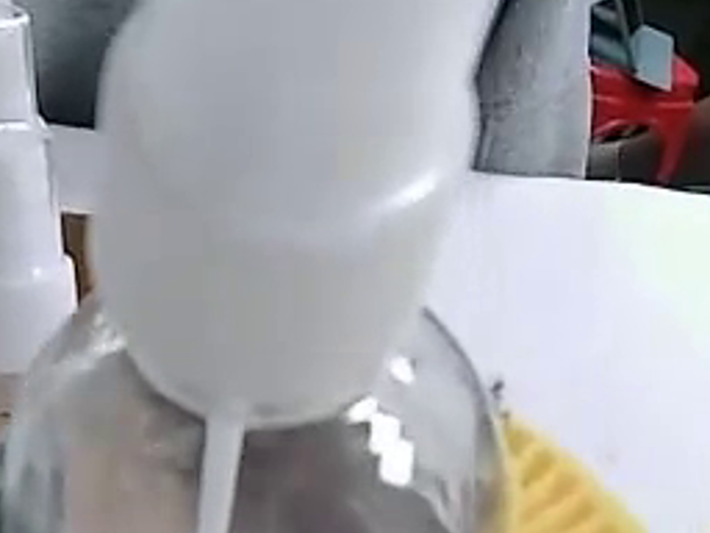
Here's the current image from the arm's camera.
> What distance separates point (x=531, y=320) from the camera? Round it.
~50 centimeters
> How far does the camera sit from point (x=220, y=420)? Round it.
~9 centimeters
> Quick one: depth of point (x=220, y=445)? Round it.
~9 centimeters
> Say how far point (x=420, y=440) is from point (x=325, y=367). Round it.
~1 centimeter
> Tell me how far into the scene point (x=420, y=440) sits, measured from the camera. Round it.
~9 centimeters
